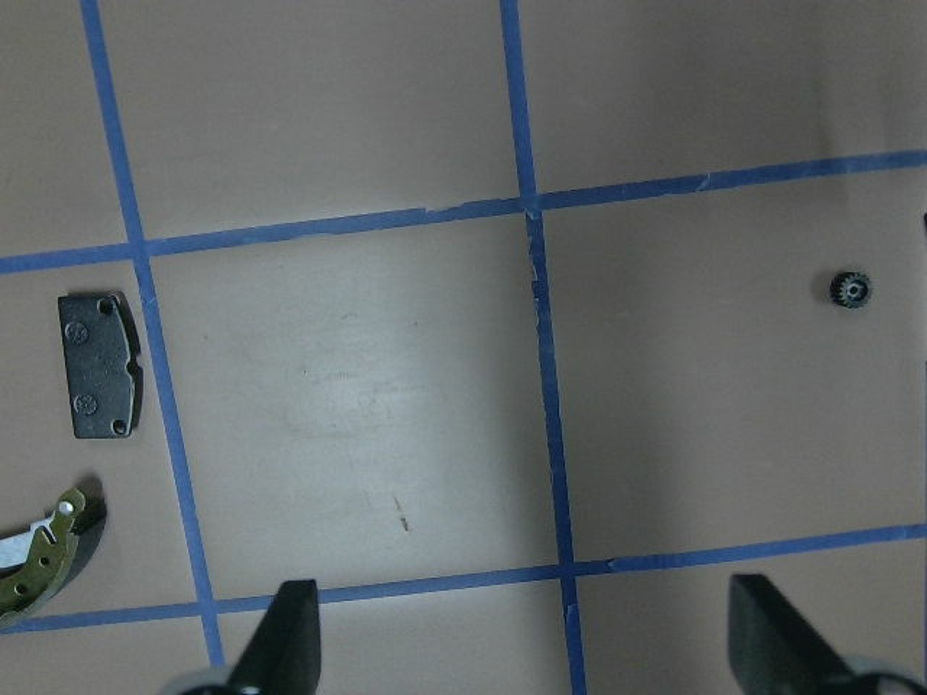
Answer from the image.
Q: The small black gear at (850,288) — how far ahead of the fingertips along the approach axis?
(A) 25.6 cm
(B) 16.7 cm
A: A
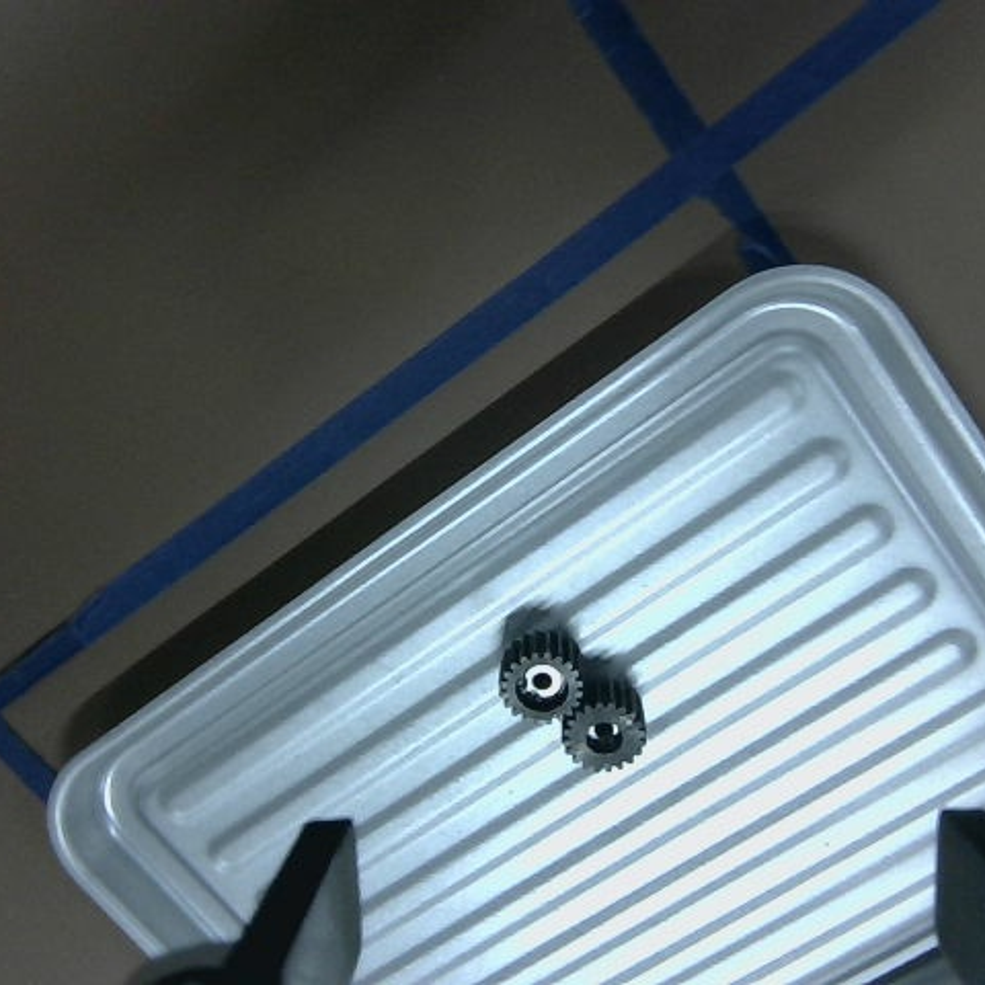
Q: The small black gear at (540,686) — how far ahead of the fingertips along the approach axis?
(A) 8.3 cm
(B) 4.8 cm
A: A
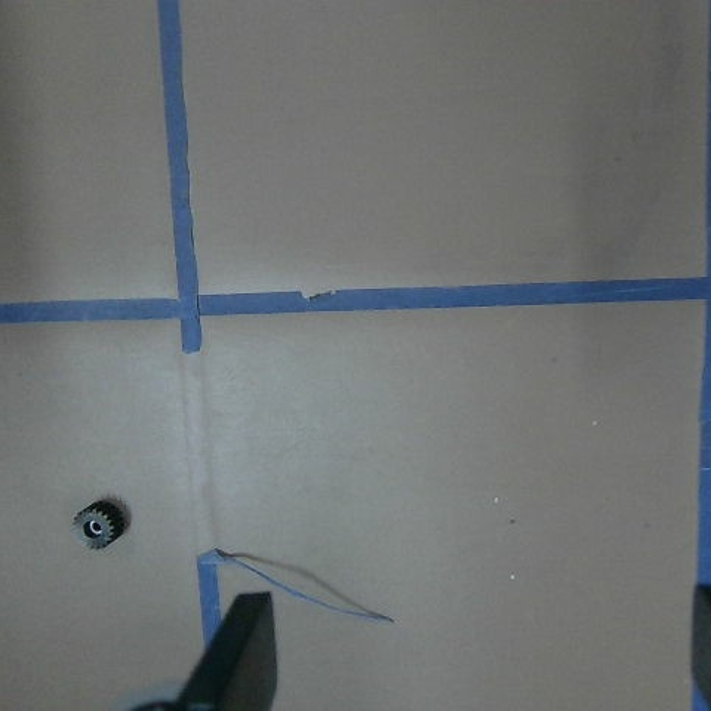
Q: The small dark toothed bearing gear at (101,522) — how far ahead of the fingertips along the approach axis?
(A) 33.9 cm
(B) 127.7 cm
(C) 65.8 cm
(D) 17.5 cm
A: D
